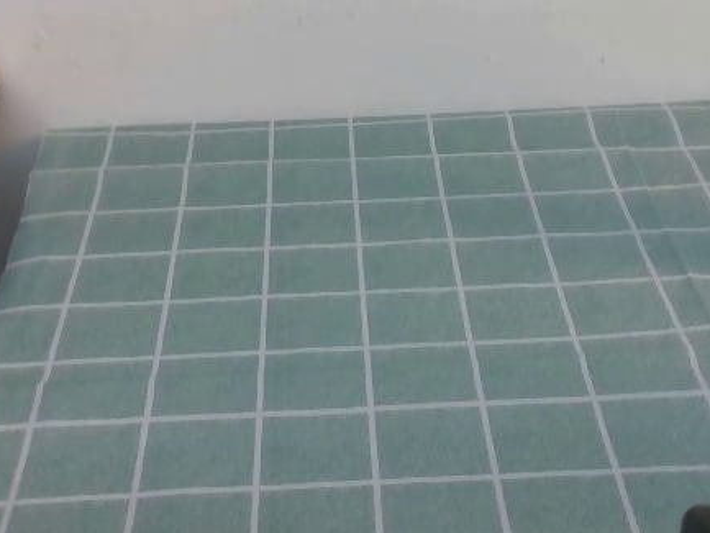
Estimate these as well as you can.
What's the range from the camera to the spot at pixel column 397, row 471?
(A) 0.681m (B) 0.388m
(B) 0.388m
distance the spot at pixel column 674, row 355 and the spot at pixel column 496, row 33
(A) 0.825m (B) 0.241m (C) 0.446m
(B) 0.241m
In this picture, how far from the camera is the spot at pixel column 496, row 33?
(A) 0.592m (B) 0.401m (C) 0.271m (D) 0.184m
(A) 0.592m
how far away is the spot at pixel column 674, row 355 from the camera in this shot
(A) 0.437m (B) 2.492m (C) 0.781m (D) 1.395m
(A) 0.437m
